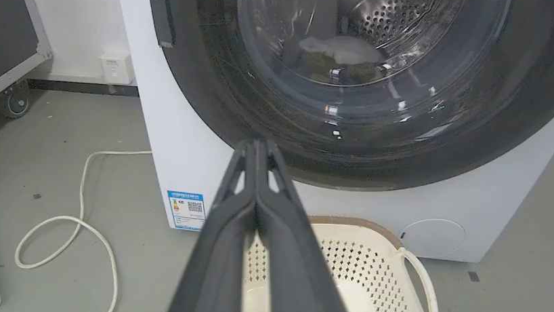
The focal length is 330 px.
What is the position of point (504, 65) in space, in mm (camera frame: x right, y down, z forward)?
(255, -101, 370)

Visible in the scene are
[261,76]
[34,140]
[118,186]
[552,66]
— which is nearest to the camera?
[552,66]

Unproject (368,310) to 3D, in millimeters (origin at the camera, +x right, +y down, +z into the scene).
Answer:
(156, 267, 602)

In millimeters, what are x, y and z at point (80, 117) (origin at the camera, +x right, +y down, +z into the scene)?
(-657, -125, 1062)

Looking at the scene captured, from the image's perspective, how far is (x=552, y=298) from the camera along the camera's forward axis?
64.2cm

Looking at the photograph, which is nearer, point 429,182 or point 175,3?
point 175,3

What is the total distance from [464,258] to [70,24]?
1.261 metres

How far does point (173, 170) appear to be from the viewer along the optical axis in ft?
1.909

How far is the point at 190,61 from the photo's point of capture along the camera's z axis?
1.338 ft

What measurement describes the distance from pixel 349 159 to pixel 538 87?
0.230m

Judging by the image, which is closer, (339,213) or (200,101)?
(200,101)

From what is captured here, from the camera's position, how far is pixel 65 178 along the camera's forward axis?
0.842m

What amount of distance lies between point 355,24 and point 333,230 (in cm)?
33.8

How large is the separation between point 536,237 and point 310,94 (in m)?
0.641

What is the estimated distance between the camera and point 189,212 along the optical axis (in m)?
0.649

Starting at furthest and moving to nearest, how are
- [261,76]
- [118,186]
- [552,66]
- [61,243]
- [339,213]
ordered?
[118,186] > [61,243] > [339,213] > [261,76] > [552,66]

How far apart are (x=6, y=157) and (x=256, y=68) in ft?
2.892

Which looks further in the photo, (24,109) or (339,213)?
(24,109)

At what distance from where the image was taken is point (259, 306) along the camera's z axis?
0.580m

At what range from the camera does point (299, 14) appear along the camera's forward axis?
42.1 centimetres

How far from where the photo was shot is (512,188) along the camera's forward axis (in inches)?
20.83

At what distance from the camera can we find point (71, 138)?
3.191 feet

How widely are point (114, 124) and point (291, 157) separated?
0.781m
